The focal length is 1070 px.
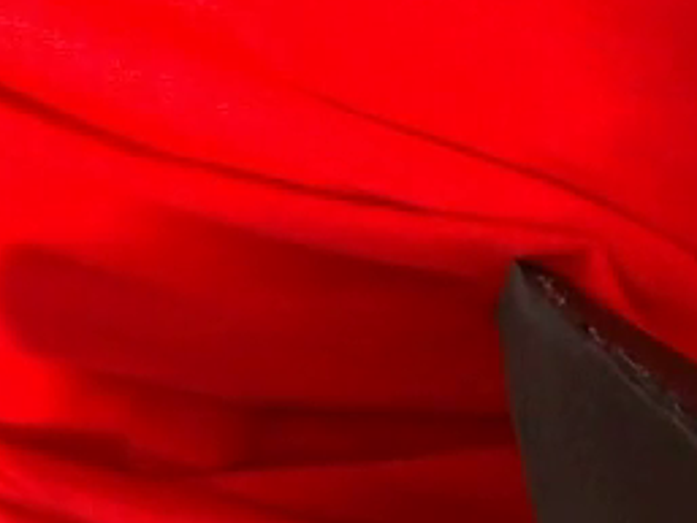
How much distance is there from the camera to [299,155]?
146 mm

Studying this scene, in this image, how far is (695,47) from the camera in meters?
0.130

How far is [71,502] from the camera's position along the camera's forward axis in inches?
6.96

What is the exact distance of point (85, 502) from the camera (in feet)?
0.578

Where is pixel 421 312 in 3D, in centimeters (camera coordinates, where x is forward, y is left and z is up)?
(15.3, -1.0, -0.7)

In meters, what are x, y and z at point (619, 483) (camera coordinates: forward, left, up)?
(0.109, -0.027, -0.022)

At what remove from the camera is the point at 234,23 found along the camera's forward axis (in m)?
0.142

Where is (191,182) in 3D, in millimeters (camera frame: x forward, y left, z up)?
(152, 23, 11)

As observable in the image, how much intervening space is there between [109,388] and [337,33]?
2.78 inches

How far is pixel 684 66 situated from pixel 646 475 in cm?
5.4

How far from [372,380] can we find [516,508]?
0.089ft

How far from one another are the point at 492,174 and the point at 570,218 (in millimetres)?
11

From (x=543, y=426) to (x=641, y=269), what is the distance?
0.079 ft

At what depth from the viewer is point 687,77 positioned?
0.432ft

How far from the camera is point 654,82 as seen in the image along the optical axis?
0.436 ft

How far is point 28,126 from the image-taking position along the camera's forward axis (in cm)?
15.6

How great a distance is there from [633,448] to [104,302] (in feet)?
0.291

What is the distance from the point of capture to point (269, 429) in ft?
0.551
